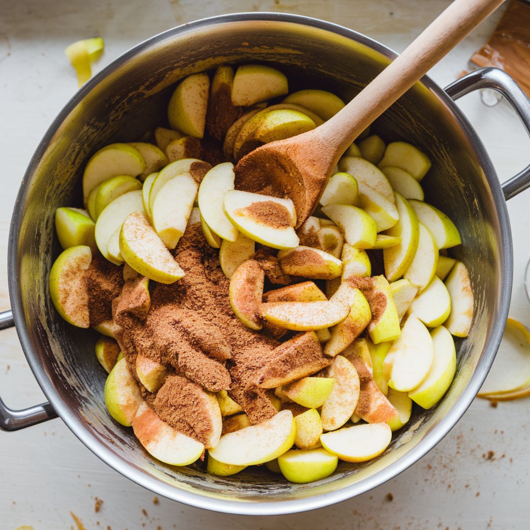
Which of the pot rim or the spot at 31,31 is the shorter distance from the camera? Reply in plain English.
It's the pot rim.
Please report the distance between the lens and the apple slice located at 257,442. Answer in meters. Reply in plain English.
Depth: 0.483 m.
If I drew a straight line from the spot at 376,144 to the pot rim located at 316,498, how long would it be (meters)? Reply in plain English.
They're about 0.269 m apart.
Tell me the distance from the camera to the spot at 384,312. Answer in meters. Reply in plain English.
Somewhere near 0.503 m.
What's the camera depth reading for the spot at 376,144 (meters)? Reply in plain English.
It's roughly 0.553 m from the lens.
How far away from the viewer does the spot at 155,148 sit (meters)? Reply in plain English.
About 0.542 m from the camera.
